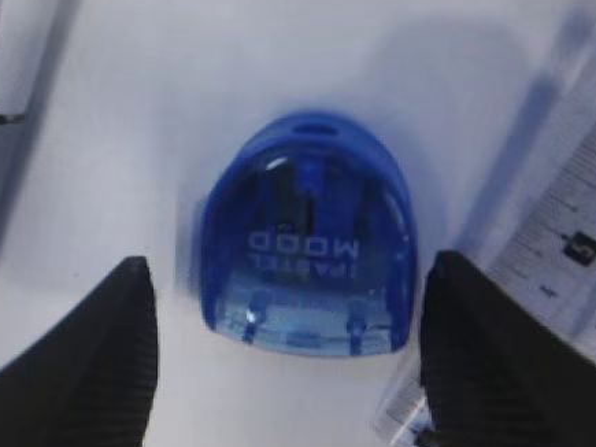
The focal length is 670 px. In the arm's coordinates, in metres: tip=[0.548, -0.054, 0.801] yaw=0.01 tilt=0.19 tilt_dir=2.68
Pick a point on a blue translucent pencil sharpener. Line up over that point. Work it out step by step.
Blue translucent pencil sharpener: at (307, 243)
Spot straight below the gripper: (283, 272)
Offset right in the picture ≈ 0.005 m
Offset up in the picture ≈ 0.011 m
Picture right, in the arm's axes = (cos(yaw), sin(yaw)) = (cos(0.01), sin(0.01)) = (1.000, 0.010)
Picture up, in the arm's axes = (-sin(yaw), cos(yaw)) = (-0.010, 1.000)
Move = offset right · picture right + offset up · picture up = 0.005 · (1.000, 0.010) + 0.011 · (-0.010, 1.000) = (0.005, 0.011) m
Target = tip + move = (0.548, -0.054) + (0.005, 0.011) = (0.553, -0.043) m
Length of the move = √(0.005² + 0.011²) = 0.012 m
Lined up before moving (within 0.02 m)? 0.012 < 0.02, so yes
